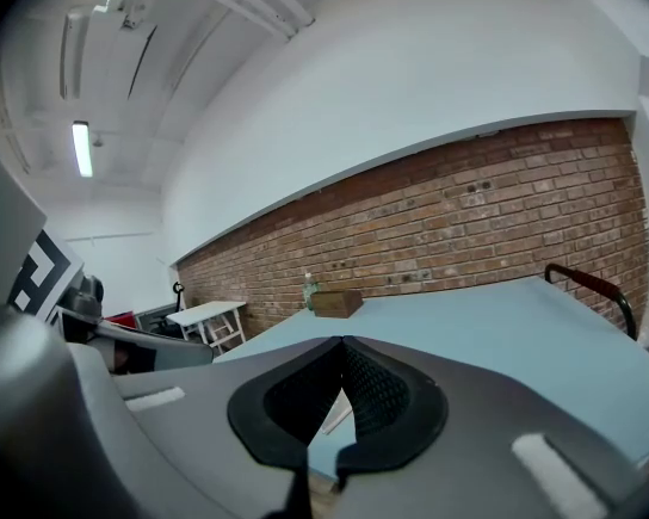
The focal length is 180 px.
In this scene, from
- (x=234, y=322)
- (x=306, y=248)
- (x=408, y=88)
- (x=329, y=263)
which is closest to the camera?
(x=408, y=88)

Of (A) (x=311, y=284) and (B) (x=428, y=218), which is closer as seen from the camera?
(B) (x=428, y=218)

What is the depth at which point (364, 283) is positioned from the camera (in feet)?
3.183

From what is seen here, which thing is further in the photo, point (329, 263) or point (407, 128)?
point (329, 263)

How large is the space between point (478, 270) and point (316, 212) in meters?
0.920

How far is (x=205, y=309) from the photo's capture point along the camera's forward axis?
1.648 meters

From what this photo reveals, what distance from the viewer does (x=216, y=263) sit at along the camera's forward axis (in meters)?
1.962

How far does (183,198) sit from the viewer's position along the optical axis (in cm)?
212.3

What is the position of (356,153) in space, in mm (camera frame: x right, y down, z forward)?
(139, -491, 744)

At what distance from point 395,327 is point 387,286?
1.139 ft

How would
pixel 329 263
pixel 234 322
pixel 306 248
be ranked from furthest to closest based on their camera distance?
pixel 234 322 > pixel 306 248 > pixel 329 263

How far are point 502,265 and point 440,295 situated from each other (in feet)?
1.047

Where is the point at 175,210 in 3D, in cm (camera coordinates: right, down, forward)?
(-237.0, -73.8, 239.8)

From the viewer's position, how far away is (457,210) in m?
0.658

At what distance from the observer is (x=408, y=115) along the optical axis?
581mm

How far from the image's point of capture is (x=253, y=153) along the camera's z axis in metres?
1.139

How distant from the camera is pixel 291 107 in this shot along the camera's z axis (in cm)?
90.1

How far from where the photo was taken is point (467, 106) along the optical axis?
44.3 centimetres

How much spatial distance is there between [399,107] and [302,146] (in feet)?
1.774

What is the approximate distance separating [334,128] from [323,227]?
548mm

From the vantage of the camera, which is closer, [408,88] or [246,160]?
[408,88]

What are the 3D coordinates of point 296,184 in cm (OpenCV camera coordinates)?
(-16.2, -42.0, 96.2)

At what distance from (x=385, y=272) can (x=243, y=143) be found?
138.1 centimetres
